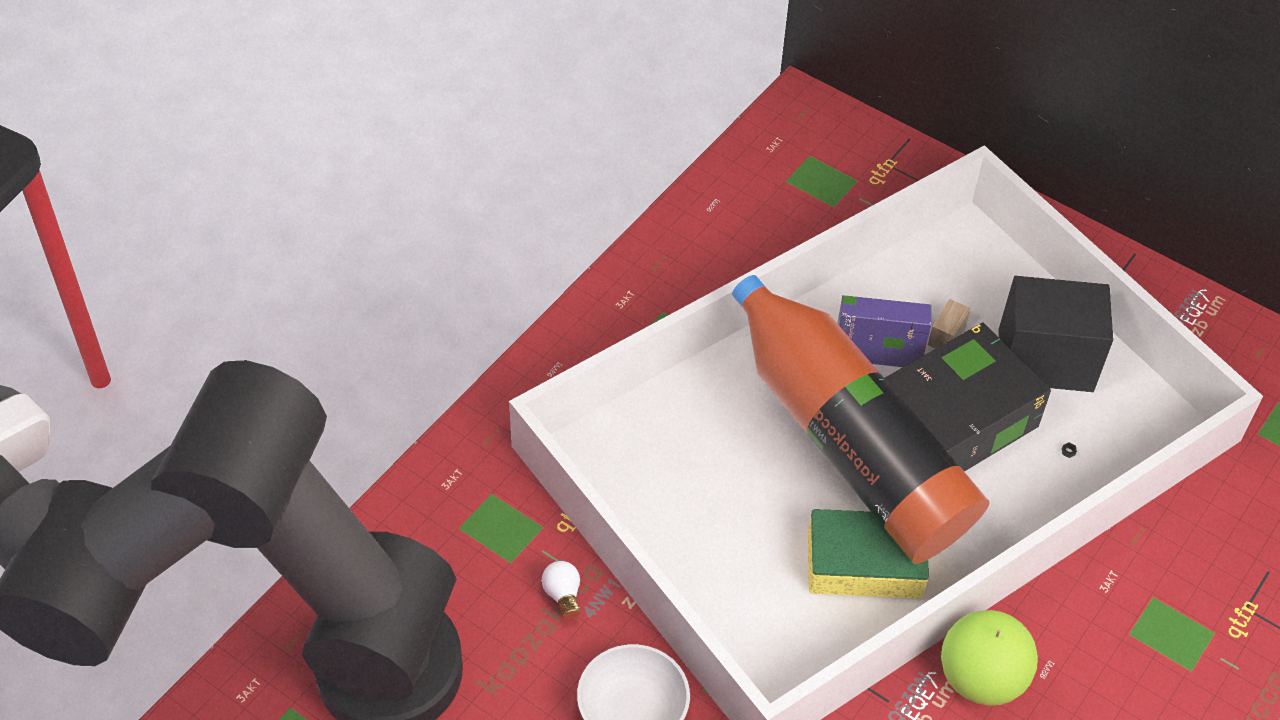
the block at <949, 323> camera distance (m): 1.8
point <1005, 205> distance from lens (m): 1.9
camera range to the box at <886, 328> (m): 1.8
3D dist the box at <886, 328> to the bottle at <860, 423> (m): 0.2
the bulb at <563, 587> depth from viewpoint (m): 1.7
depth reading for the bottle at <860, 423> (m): 1.6
